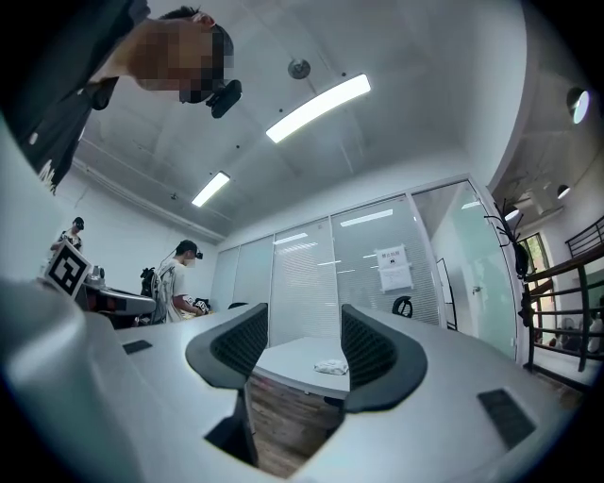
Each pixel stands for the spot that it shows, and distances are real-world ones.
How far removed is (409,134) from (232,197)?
165.68 inches

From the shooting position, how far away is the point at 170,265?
107.9 centimetres

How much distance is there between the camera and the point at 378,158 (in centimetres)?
198.2

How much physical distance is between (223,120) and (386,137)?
9.395ft

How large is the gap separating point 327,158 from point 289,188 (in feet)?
3.28

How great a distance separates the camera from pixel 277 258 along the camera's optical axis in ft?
7.87

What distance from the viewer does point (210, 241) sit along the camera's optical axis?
3885mm

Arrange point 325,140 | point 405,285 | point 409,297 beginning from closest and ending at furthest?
point 409,297 → point 405,285 → point 325,140

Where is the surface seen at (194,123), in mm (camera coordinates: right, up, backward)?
(-1924, 2046, -1769)

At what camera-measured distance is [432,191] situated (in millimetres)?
1402

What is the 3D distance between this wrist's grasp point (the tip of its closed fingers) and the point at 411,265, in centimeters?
168.0

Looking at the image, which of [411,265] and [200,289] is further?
[200,289]

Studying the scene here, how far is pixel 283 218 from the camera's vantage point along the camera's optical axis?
2699mm

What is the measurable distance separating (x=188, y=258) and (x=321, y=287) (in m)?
1.58

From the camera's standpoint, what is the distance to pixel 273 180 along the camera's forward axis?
315.9cm

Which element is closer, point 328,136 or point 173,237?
point 328,136

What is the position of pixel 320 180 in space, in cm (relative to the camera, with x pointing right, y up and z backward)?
(32.9, 105.5, -253.3)

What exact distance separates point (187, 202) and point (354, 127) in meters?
4.38

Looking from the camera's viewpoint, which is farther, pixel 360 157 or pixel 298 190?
pixel 298 190

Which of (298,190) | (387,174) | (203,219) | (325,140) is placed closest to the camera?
(387,174)

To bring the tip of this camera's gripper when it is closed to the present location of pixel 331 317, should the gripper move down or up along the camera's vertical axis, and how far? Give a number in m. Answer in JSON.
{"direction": "down", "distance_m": 0.901}

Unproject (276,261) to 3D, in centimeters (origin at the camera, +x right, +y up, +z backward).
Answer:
(-43.5, -41.3, -238.1)

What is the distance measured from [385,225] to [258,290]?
2.24 m

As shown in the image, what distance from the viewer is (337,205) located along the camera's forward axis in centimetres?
212.2

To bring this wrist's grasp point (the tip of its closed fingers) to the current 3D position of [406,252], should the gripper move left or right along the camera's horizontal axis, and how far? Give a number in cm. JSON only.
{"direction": "right", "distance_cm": 114.9}

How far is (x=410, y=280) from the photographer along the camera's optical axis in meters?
1.25

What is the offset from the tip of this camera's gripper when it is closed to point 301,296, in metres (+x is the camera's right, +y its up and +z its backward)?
(-0.009, -0.764, -1.778)
